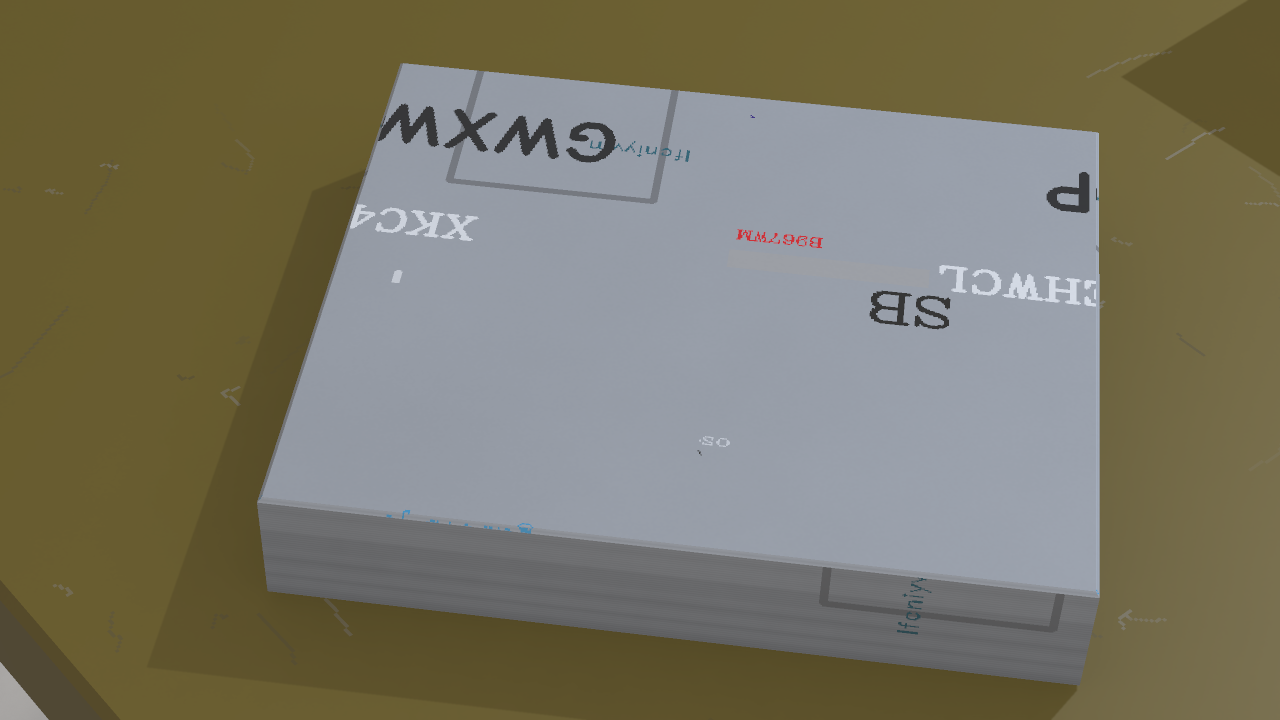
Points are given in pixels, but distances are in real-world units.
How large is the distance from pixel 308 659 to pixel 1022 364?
0.151 metres

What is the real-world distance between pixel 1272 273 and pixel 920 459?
12.5cm

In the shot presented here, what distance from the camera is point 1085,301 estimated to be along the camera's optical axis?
1.682 feet

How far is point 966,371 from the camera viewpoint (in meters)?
0.497

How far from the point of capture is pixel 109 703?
0.467 meters

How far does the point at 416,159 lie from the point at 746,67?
0.345ft

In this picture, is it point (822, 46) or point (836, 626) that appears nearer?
point (836, 626)

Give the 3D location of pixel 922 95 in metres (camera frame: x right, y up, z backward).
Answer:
(0.068, 0.063, -0.604)

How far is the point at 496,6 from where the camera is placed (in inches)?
24.61

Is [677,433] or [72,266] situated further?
[72,266]

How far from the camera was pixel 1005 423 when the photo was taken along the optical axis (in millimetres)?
487

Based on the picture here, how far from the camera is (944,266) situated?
1.704 feet

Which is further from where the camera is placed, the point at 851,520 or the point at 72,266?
the point at 72,266

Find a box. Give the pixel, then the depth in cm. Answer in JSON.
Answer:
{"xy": [708, 376], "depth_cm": 49.4}

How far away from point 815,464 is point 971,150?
10.2 centimetres

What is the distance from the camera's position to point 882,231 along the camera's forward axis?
1.728ft

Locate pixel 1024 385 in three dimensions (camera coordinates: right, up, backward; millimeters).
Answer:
(75, -5, -495)

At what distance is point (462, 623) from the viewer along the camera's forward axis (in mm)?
482
